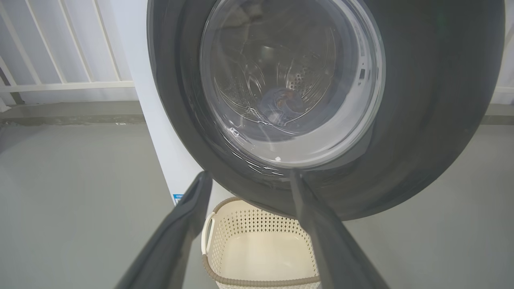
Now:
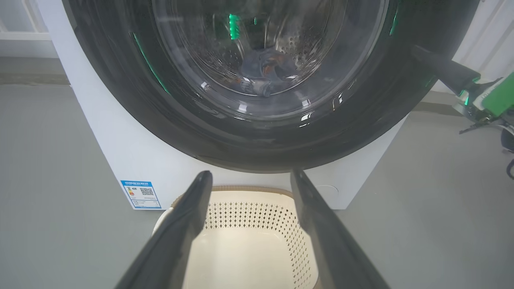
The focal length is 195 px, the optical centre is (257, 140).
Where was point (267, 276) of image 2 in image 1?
[291, 271]
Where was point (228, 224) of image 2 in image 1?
[255, 229]
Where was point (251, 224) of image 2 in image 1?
[275, 228]
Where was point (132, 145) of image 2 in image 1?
[184, 165]
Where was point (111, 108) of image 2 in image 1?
[173, 139]
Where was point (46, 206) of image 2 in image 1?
[110, 219]
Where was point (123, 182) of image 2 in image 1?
[174, 195]
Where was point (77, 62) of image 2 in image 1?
[153, 110]
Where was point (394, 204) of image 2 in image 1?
[404, 209]
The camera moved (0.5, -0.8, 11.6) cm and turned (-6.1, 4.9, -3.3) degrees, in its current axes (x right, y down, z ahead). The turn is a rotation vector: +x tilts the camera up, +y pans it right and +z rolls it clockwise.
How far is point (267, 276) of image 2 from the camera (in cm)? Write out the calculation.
In image 1: (291, 271)
Lens distortion: small
Without the rotation = (291, 271) rotated by (6.1, -4.9, 3.3) degrees = (266, 243)
Shift in y = 243 - 276 = -33 px
Pixels from centre = 243 - 140 = 103 px
Depth = (focal length * move down - pixels from centre * move ahead) / shift = (195 * (-0.8) - 103 * 11.6) / (-33) = (-156 - 1194.8) / (-33) = -1350.8 / (-33) = 40.9 cm
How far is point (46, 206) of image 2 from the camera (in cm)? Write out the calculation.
In image 1: (110, 219)
Lens distortion: too large to triangulate
Estimated depth ~ 45.2 cm
